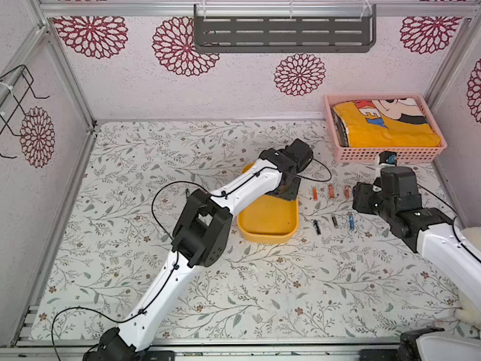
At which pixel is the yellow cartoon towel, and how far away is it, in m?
(387, 122), 1.132 m
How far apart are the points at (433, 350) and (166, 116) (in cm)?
101.4
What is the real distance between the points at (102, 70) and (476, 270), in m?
1.08
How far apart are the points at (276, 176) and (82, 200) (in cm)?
62.4
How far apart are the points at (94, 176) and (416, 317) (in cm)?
97.0
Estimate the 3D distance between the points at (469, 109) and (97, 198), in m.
1.14
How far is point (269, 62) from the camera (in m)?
1.12
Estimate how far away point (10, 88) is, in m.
0.80
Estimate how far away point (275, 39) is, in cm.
95.7
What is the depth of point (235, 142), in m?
1.18
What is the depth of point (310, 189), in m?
1.06
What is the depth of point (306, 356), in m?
0.79
